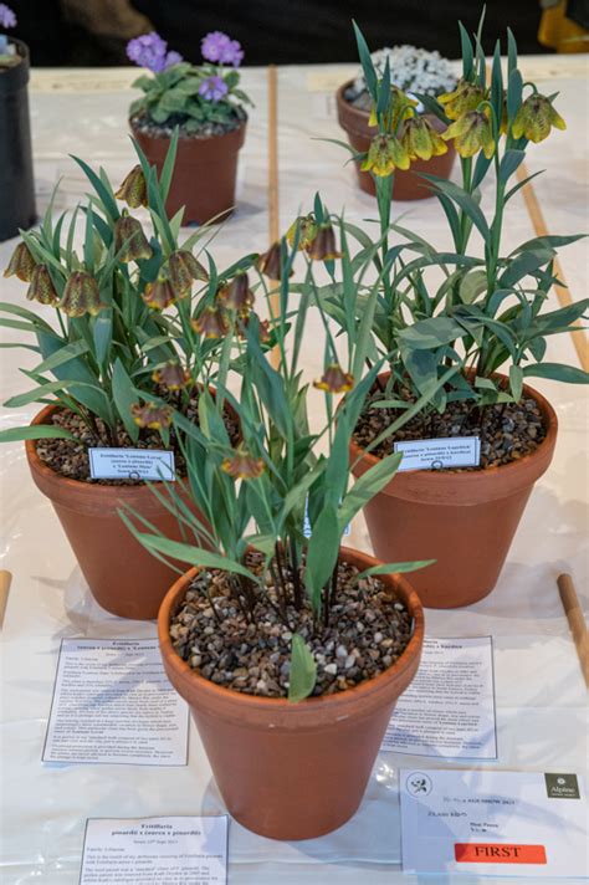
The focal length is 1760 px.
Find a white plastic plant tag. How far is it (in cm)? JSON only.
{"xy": [132, 464], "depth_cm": 147.1}
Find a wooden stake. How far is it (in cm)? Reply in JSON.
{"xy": [273, 189], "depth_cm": 227.6}
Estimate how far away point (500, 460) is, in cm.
150.0
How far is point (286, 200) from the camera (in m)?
2.263
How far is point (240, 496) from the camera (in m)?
1.318
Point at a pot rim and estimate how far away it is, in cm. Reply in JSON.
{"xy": [285, 704], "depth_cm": 126.0}
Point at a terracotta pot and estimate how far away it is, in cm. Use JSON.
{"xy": [292, 738], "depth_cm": 128.5}
